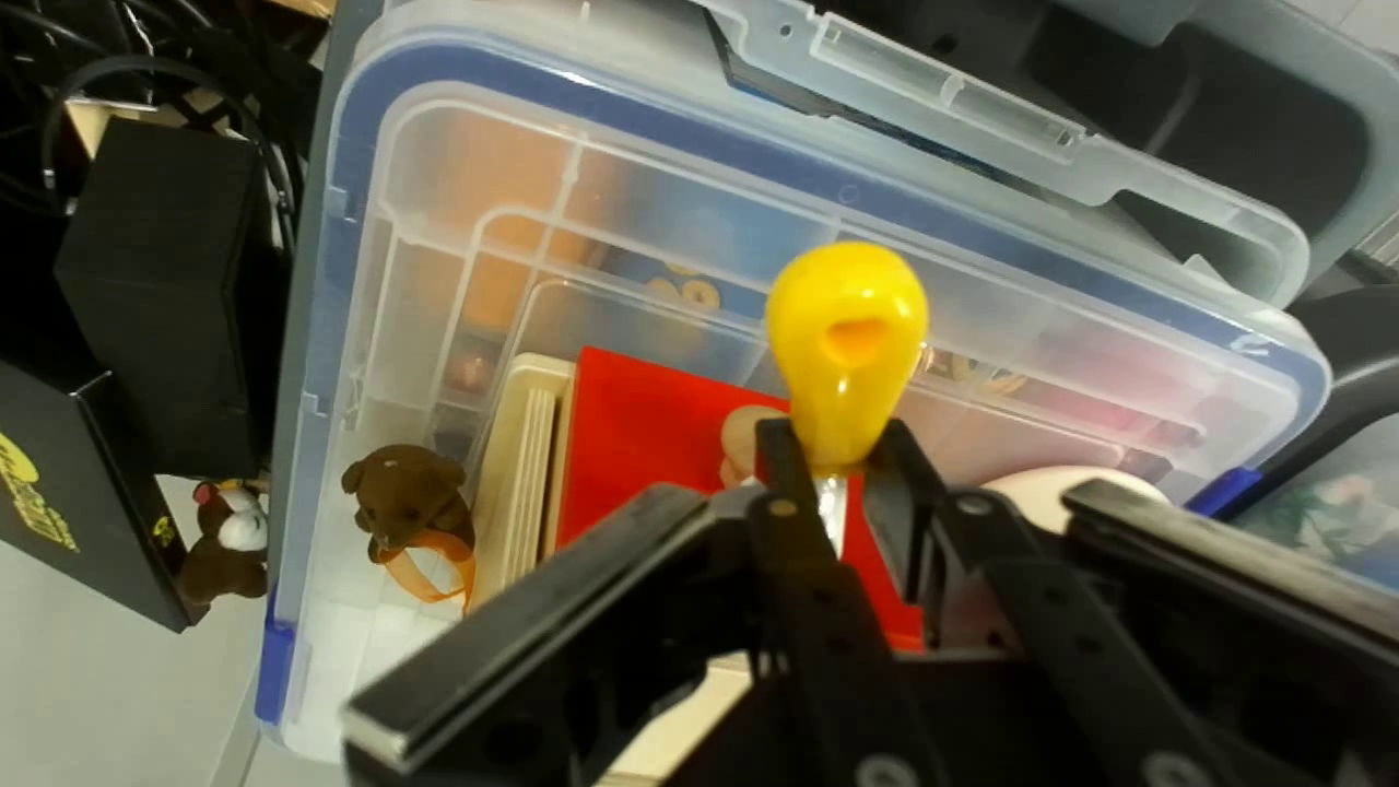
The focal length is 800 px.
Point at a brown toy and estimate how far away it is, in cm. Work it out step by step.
Location: (406, 479)
Edges: (358, 509), (458, 492)
Size in pixels = √((458 - 358)² + (509 - 492)²) = 101 px
Real size ≈ 3.5 cm
Distance = focal length × real size / size in pixels = 800 × 3.5 / 101 = 27.7 cm
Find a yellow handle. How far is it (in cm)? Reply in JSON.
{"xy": [847, 302], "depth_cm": 14.2}
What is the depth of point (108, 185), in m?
0.321
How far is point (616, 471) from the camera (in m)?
0.224
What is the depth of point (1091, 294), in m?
0.279
